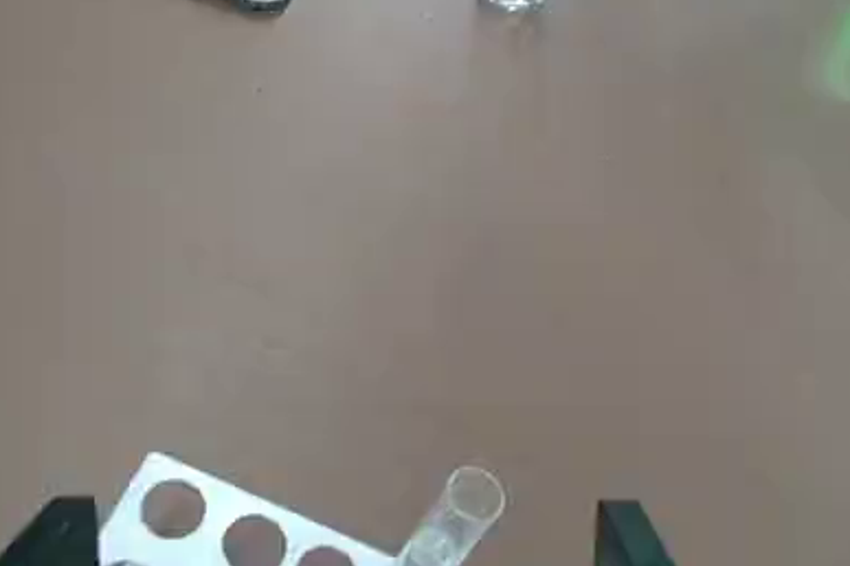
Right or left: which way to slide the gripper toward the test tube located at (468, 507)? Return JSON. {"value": "right"}
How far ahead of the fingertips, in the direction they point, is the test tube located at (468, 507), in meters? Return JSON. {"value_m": 0.095}
